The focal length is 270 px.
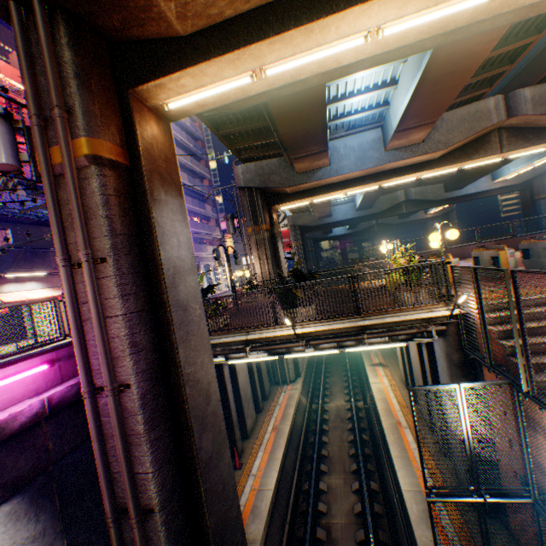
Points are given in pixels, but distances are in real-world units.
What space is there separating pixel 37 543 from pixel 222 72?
10.1 m

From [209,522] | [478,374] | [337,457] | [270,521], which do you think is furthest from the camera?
[337,457]

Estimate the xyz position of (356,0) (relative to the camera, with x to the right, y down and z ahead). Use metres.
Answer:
(1.49, -4.88, 4.89)

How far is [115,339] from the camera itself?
544 centimetres

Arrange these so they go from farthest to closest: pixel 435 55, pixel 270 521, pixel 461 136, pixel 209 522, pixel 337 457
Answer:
pixel 461 136 > pixel 337 457 > pixel 270 521 > pixel 435 55 > pixel 209 522

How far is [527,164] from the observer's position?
2786 cm

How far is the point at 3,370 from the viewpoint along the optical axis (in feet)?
17.8

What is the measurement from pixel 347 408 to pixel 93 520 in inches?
545

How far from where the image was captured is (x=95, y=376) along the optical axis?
5.59m

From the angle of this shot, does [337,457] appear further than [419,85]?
Yes

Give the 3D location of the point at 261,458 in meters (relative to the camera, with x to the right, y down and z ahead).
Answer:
(-0.50, 8.10, 11.92)

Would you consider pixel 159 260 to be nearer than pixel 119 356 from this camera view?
No

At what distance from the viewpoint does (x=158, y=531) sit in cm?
547

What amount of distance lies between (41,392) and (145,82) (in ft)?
23.4

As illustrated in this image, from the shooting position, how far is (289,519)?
9.94 m

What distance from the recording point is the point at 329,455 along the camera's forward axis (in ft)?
43.0

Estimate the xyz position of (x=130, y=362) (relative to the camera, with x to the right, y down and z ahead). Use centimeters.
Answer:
(-283, 177, 541)

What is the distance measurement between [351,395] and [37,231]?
22568 millimetres

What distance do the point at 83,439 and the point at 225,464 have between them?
3479 mm

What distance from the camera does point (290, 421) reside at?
14320 mm

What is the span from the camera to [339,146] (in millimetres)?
17016

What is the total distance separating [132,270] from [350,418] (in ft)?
49.5

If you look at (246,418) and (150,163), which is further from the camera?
(246,418)
